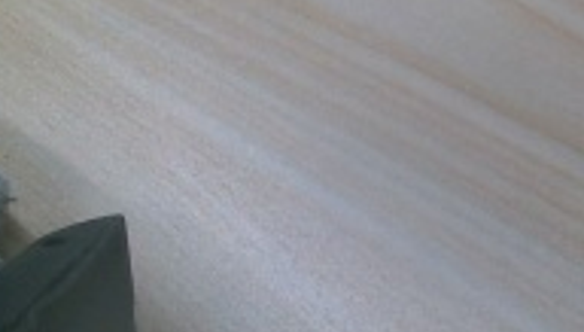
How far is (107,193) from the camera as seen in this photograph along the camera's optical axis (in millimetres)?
117

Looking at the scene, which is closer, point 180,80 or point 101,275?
point 101,275

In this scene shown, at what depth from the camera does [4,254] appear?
0.104m

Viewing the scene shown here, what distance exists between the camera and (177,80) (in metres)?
0.128

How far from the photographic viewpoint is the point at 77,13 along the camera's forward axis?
0.140 metres

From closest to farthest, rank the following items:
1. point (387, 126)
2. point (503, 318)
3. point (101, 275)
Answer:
1. point (101, 275)
2. point (503, 318)
3. point (387, 126)

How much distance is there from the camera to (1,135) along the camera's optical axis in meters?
0.125

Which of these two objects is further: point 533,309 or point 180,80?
point 180,80

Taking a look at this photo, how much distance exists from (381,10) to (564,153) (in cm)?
4.6

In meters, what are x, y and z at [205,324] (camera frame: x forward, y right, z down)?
(0.102, -0.013, 0.024)

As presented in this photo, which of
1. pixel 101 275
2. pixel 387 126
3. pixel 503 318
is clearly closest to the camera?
pixel 101 275

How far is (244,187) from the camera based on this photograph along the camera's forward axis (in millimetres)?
115

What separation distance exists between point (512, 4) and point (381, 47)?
0.029 metres

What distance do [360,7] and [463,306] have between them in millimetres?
65

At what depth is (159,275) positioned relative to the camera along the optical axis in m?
0.108

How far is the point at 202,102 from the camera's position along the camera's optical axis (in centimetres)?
12.5

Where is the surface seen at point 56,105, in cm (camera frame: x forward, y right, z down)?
(12.8, -4.3, -1.1)

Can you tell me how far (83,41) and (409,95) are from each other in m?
0.065

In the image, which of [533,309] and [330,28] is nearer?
[533,309]

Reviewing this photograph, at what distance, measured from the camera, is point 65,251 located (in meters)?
0.075

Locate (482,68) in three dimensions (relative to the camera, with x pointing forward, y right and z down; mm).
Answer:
(123, 36, -18)

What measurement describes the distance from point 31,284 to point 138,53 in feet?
0.241
